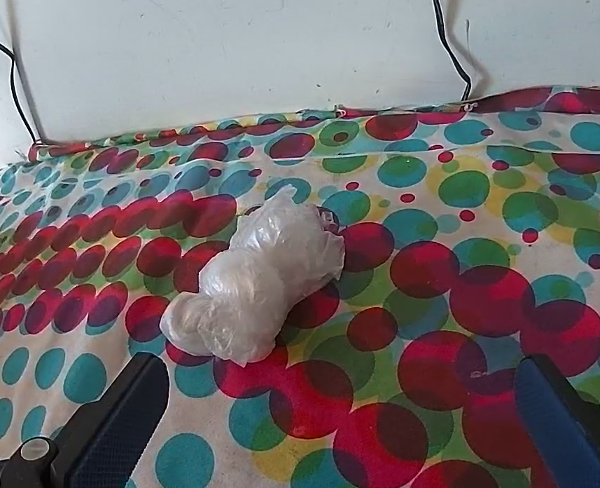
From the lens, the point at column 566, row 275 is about 5 in away.
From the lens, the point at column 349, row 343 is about 6 in away.
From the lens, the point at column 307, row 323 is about 6 in away.
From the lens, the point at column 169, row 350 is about 7 in away.
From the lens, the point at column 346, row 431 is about 5 in away.
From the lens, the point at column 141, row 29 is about 10 in away.
